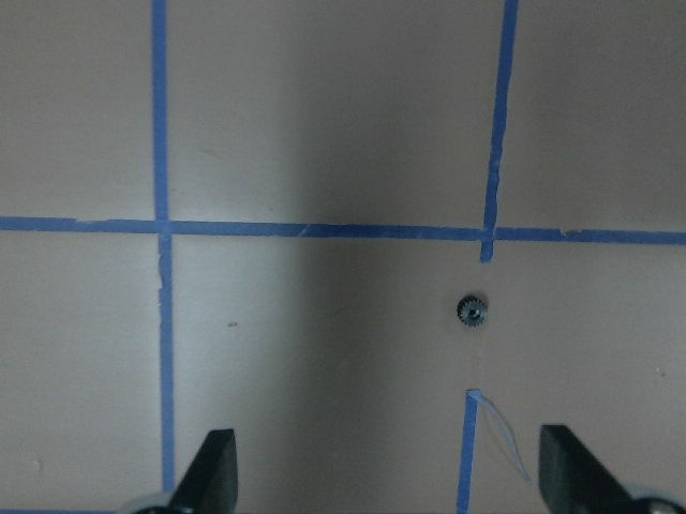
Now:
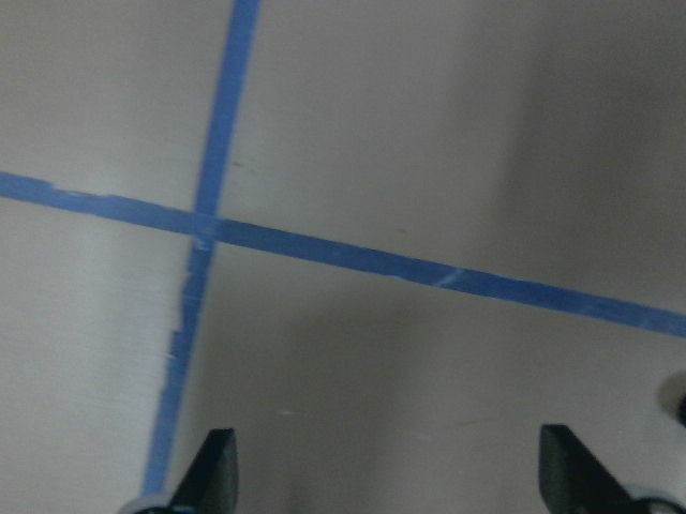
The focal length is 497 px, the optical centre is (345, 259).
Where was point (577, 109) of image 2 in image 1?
[415, 129]
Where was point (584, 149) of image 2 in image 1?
[424, 148]
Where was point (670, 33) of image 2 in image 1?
[455, 79]
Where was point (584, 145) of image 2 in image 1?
[423, 146]
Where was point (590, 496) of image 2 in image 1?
on the gripper
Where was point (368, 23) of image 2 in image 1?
[296, 109]
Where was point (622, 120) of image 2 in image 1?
[440, 129]
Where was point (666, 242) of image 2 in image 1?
[480, 188]
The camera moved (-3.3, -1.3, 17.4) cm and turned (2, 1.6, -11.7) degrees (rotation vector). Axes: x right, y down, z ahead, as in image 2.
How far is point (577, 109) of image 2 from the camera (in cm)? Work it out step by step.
In image 1: (415, 129)
Lens distortion: small
With the camera's turn undone = (415, 129) rotated by (-2, -1.6, 11.7) degrees = (423, 163)
Parallax in x = 423 - 577 = -154 px
Pixels from centre = 423 - 345 = 78 px
Depth = (focal length * move right - pixels from centre * move ahead) / parallax = (497 * (-3.3) - 78 * 17.4) / (-154) = (-1640.1 - 1357.2) / (-154) = -2997.3 / (-154) = 19.5 cm
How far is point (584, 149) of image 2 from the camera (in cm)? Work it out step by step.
In image 1: (424, 148)
Lens distortion: small
With the camera's turn undone = (424, 148) rotated by (-2, -1.6, 11.7) degrees = (428, 183)
Parallax in x = 428 - 584 = -156 px
Pixels from centre = 428 - 345 = 83 px
Depth = (focal length * move right - pixels from centre * move ahead) / parallax = (497 * (-3.3) - 83 * 17.4) / (-156) = (-1640.1 - 1444.2) / (-156) = -3084.3 / (-156) = 19.8 cm
